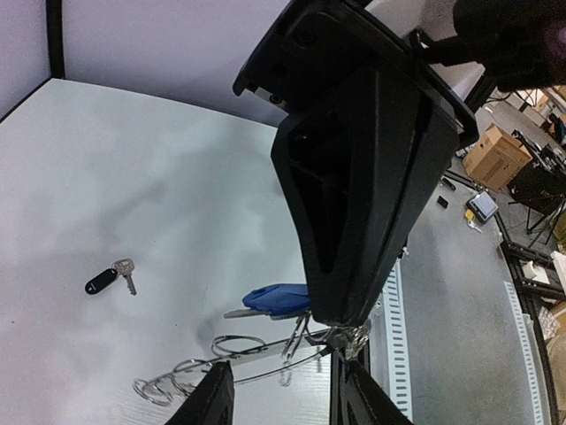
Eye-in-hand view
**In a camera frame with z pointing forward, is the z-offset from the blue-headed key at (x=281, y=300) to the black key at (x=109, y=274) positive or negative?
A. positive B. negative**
A

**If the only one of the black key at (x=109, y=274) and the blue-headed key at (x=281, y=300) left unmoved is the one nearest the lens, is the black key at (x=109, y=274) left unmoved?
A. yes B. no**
B

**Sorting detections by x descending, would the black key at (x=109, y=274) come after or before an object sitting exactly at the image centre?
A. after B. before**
A

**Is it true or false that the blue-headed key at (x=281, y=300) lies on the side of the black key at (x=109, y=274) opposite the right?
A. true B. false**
B

